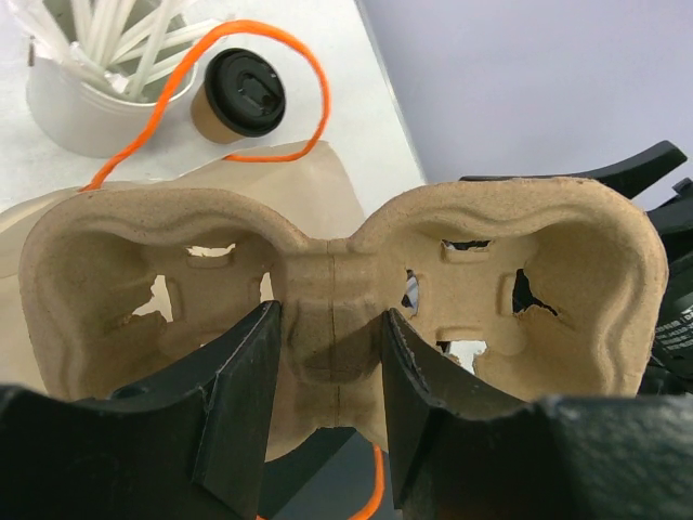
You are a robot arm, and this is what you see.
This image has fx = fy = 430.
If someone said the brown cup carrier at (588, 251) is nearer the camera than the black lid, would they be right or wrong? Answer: Right
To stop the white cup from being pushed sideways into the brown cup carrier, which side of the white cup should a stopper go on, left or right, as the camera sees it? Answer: Right
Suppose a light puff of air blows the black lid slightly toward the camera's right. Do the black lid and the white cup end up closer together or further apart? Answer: Further apart
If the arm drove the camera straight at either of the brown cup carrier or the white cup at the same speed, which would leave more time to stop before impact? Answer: The white cup
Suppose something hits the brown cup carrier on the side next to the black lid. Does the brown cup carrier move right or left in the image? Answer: Right
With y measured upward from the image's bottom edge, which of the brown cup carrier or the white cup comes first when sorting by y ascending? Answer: The brown cup carrier
